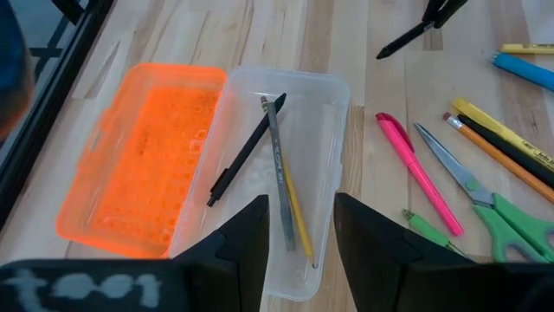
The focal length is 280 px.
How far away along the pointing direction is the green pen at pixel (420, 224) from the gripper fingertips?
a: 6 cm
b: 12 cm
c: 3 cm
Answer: b
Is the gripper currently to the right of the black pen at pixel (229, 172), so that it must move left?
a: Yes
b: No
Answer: a
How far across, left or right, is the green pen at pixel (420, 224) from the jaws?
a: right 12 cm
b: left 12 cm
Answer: a
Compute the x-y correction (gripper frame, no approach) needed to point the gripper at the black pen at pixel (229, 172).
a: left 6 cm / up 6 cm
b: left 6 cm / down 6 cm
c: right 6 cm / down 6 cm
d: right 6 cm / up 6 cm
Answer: b
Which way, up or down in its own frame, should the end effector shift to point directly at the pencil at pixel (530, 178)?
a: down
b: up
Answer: a
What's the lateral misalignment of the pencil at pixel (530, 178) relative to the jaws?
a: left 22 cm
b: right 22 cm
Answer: b
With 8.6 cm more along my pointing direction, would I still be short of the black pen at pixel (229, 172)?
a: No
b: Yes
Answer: b
